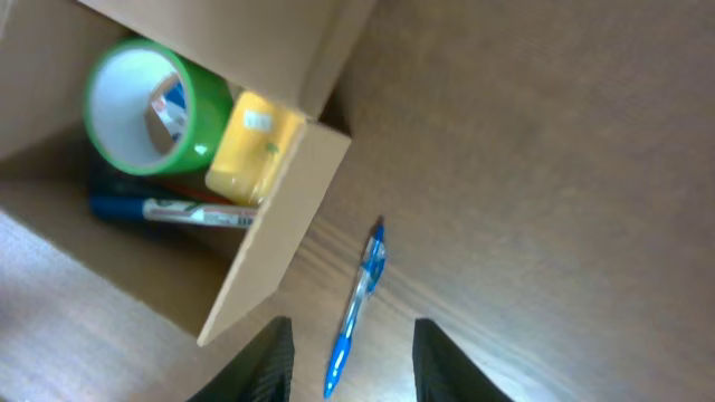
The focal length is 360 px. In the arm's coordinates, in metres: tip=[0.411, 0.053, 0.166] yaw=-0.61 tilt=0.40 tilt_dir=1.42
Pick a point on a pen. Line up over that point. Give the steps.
Pen: at (373, 258)
Spot straight below the gripper: (398, 229)
Error right in the picture ≈ -0.018 m
Error up in the picture ≈ -0.021 m
Picture right, in the arm's axes = (cos(yaw), sin(yaw)) = (cos(-0.61), sin(-0.61)) = (0.820, -0.573)
Picture up, in the arm's axes = (-sin(yaw), cos(yaw)) = (0.573, 0.820)
Move = error right · picture right + error up · picture up = -0.018 · (0.820, -0.573) + (-0.021) · (0.573, 0.820) = (-0.027, -0.007) m
Target = tip + move = (0.411, 0.053) + (-0.027, -0.007) = (0.384, 0.046) m
Length of the move = √((-0.027)² + (-0.007)²) = 0.028 m
Lined up to begin with (within 0.02 m)? 0.028 ≥ 0.02, so no
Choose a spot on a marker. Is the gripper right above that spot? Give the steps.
Marker: at (125, 208)
Spot straight below the gripper: (398, 229)
Error right in the picture ≈ -0.191 m
Error up in the picture ≈ 0.015 m
Picture right, in the arm's axes = (cos(yaw), sin(yaw)) = (cos(-0.61), sin(-0.61)) = (0.820, -0.573)
Picture up, in the arm's axes = (-sin(yaw), cos(yaw)) = (0.573, 0.820)
Move = error right · picture right + error up · picture up = -0.191 · (0.820, -0.573) + 0.015 · (0.573, 0.820) = (-0.148, 0.122) m
Target = tip + move = (0.411, 0.053) + (-0.148, 0.122) = (0.263, 0.175) m
Length of the move = √((-0.148)² + 0.122²) = 0.192 m
Lined up (within 0.02 m)? 0.192 ≥ 0.02, so no
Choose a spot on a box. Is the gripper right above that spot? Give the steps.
Box: at (202, 274)
Spot straight below the gripper: (398, 229)
Error right in the picture ≈ -0.136 m
Error up in the picture ≈ -0.031 m
Picture right, in the arm's axes = (cos(yaw), sin(yaw)) = (cos(-0.61), sin(-0.61)) = (0.820, -0.573)
Picture up, in the arm's axes = (-sin(yaw), cos(yaw)) = (0.573, 0.820)
Move = error right · picture right + error up · picture up = -0.136 · (0.820, -0.573) + (-0.031) · (0.573, 0.820) = (-0.129, 0.053) m
Target = tip + move = (0.411, 0.053) + (-0.129, 0.053) = (0.282, 0.106) m
Length of the move = √((-0.129)² + 0.053²) = 0.139 m
Lined up (within 0.02 m)? 0.139 ≥ 0.02, so no
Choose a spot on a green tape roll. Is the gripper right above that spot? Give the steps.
Green tape roll: at (137, 65)
Spot straight below the gripper: (398, 229)
Error right in the picture ≈ -0.186 m
Error up in the picture ≈ 0.118 m
Picture right, in the arm's axes = (cos(yaw), sin(yaw)) = (cos(-0.61), sin(-0.61)) = (0.820, -0.573)
Picture up, in the arm's axes = (-sin(yaw), cos(yaw)) = (0.573, 0.820)
Move = error right · picture right + error up · picture up = -0.186 · (0.820, -0.573) + 0.118 · (0.573, 0.820) = (-0.085, 0.203) m
Target = tip + move = (0.411, 0.053) + (-0.085, 0.203) = (0.326, 0.256) m
Length of the move = √((-0.085)² + 0.203²) = 0.220 m
Lined up (within 0.02 m)? 0.220 ≥ 0.02, so no
